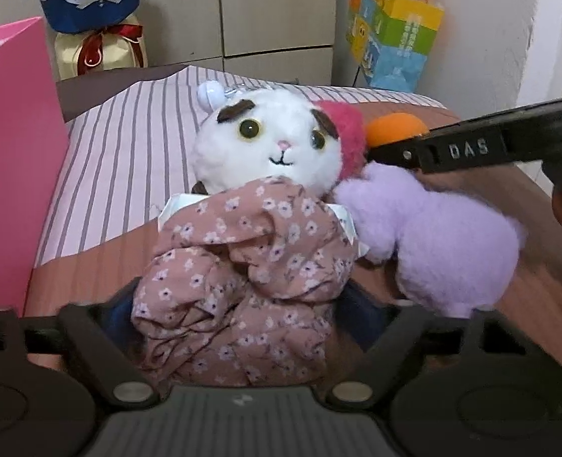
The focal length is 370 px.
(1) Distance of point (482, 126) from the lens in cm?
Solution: 13.9 cm.
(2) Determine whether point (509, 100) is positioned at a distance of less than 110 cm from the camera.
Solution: Yes.
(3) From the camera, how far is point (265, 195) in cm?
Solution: 12.2 cm.
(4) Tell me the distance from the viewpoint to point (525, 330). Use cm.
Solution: 15.6 cm.
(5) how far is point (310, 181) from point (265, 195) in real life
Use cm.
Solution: 5.2 cm.
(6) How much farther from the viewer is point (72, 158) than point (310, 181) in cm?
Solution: 7.9 cm.
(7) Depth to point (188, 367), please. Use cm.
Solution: 11.1 cm.
